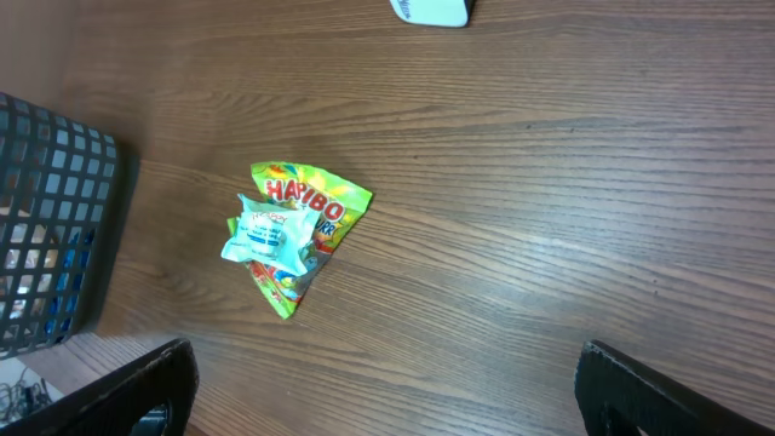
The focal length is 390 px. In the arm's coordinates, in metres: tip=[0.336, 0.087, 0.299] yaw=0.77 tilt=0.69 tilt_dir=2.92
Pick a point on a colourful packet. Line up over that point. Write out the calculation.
Colourful packet: at (297, 187)
Spot straight below the gripper: (519, 291)
Offset right in the image: about -0.233 m
Offset up in the image: about 0.113 m
Image right, in the arm's axes = (cos(yaw), sin(yaw)) = (cos(0.77), sin(0.77)) = (0.718, 0.696)
Image up, in the arm's axes = (-sin(yaw), cos(yaw)) = (-0.696, 0.718)
Move = offset right * image right + offset up * image up = -0.233 * (0.718, 0.696) + 0.113 * (-0.696, 0.718) = (-0.246, -0.081) m
Goal = tip + move = (0.336, 0.087) + (-0.246, -0.081) = (0.090, 0.006) m
Length of the move = sqrt((-0.246)^2 + (-0.081)^2) = 0.259 m
Lined up already (within 0.02 m)? 0.259 >= 0.02, so no
